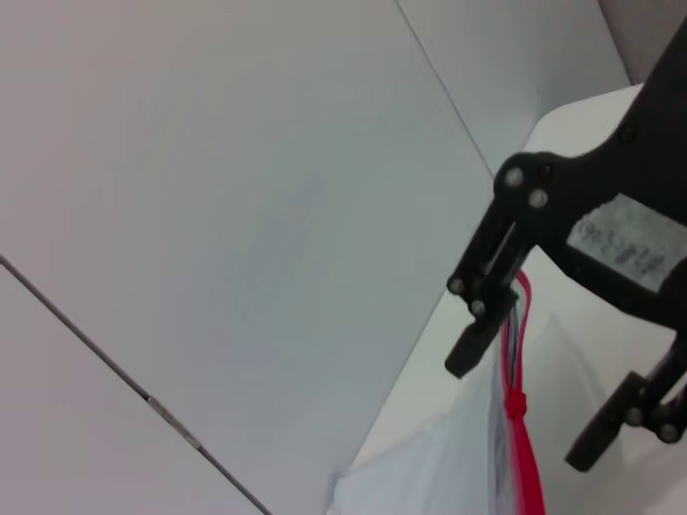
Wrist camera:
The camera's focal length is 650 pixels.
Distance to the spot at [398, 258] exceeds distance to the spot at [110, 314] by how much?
160mm
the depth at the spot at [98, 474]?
348mm
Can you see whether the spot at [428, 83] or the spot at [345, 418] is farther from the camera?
The spot at [428, 83]
